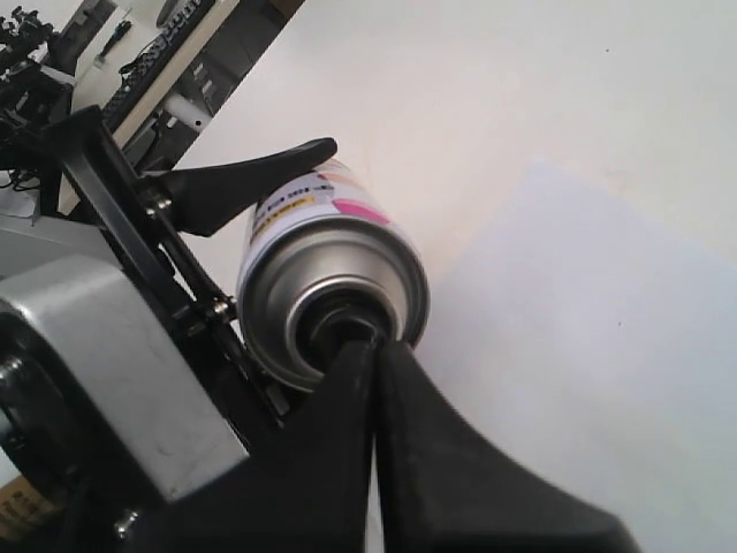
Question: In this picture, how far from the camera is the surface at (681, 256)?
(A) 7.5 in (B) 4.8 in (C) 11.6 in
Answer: (C) 11.6 in

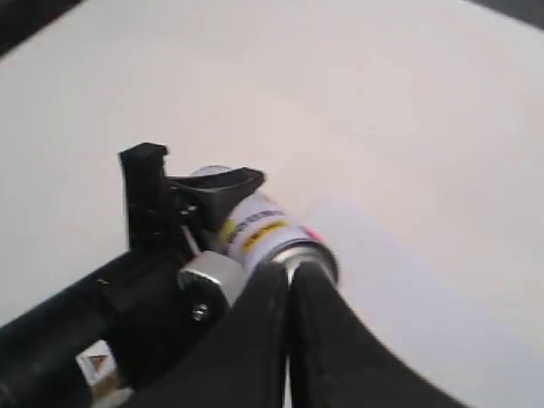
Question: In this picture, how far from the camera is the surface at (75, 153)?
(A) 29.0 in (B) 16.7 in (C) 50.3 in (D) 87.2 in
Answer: (A) 29.0 in

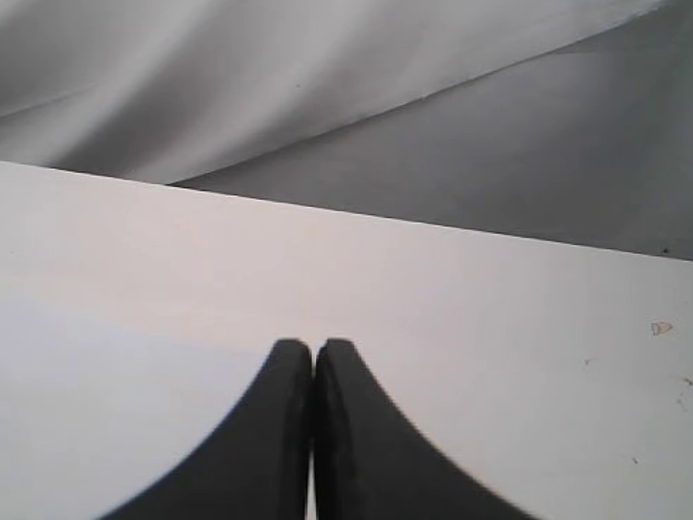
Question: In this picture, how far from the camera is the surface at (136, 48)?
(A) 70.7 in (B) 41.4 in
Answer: (B) 41.4 in

